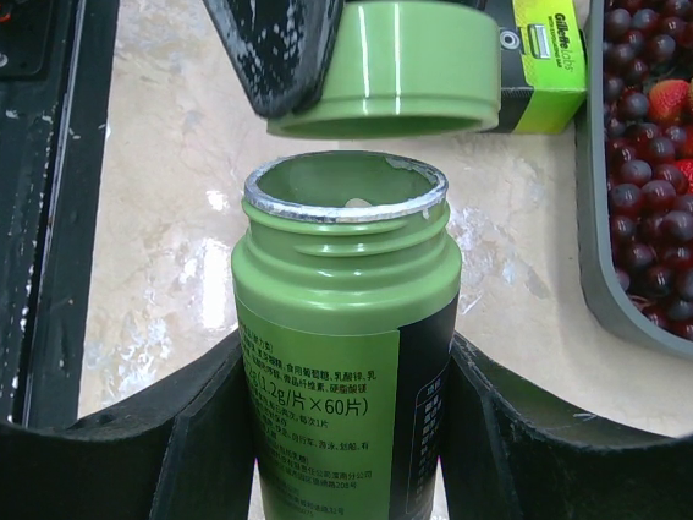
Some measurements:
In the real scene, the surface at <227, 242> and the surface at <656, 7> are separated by 393mm, point to point.
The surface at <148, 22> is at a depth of 438mm.
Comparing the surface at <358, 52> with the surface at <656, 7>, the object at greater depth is the surface at <656, 7>.
